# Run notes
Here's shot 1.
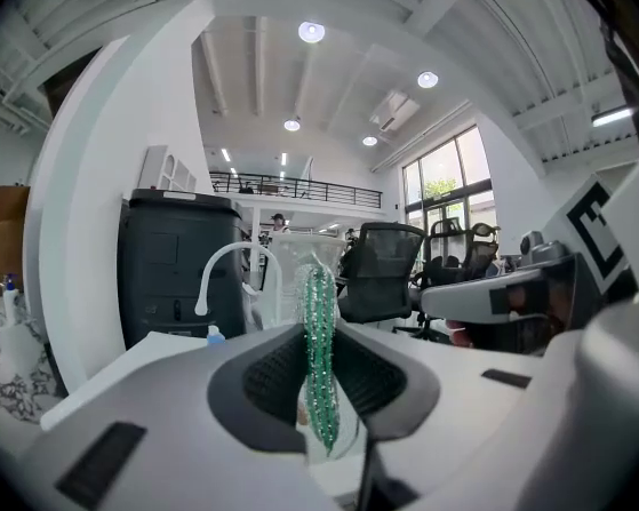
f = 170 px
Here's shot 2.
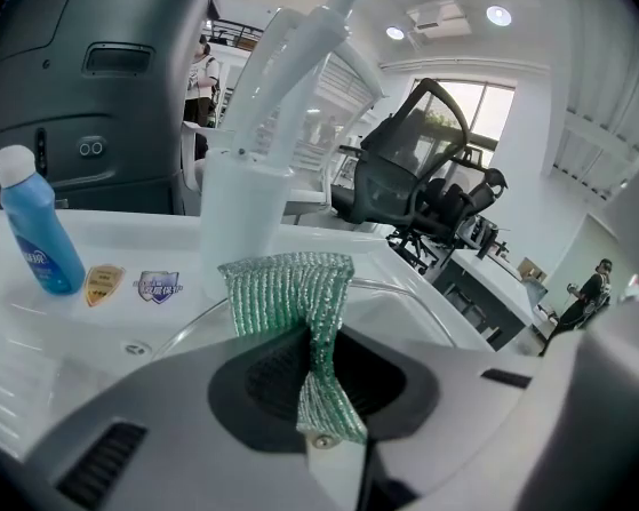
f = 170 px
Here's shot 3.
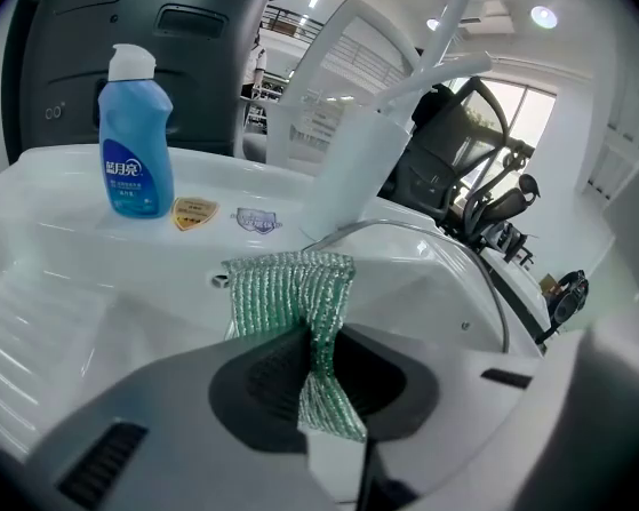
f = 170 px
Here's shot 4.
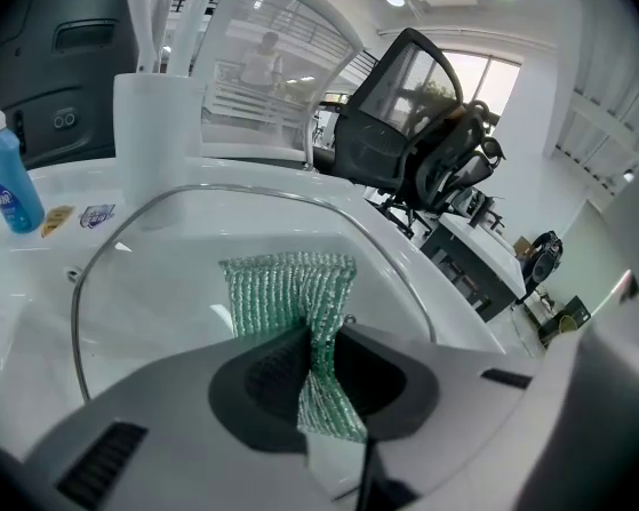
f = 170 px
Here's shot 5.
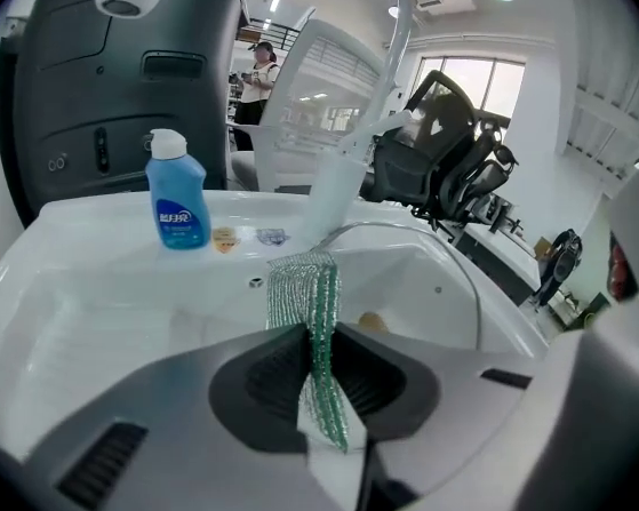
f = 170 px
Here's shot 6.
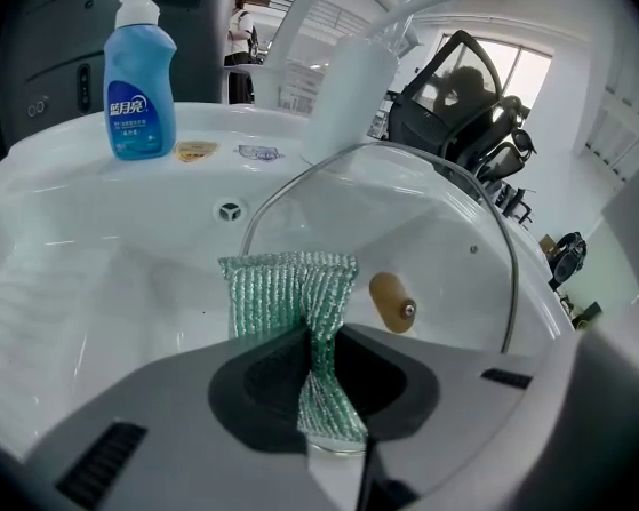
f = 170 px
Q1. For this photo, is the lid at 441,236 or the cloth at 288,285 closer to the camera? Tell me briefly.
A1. Looks like the cloth.

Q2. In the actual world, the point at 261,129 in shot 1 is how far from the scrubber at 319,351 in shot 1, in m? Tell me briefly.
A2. ~6.79 meters

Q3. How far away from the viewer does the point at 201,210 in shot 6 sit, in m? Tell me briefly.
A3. The camera is 0.11 meters from the point at 201,210 in shot 6.

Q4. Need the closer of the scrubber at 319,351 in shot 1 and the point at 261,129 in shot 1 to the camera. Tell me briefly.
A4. The scrubber at 319,351 in shot 1 is nearer.

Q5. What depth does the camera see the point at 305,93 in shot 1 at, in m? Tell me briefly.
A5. 3.97 meters from the camera.

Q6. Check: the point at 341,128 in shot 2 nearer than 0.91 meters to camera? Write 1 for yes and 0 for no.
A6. 1

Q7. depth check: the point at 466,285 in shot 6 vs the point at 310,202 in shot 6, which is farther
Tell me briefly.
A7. The farther one is the point at 466,285 in shot 6.

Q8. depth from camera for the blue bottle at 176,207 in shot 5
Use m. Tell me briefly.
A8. Estimated at 0.12 meters.

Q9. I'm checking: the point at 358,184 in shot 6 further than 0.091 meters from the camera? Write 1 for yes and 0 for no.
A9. 1

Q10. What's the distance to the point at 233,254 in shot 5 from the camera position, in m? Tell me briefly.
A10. Approximately 0.17 meters.

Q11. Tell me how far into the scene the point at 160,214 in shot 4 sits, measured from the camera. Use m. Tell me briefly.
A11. Approximately 0.10 meters.

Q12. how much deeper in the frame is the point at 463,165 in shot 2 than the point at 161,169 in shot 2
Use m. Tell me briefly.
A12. Roughly 0.79 meters.

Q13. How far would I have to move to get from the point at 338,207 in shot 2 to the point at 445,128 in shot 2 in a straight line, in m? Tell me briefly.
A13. Straight line: 0.57 meters.

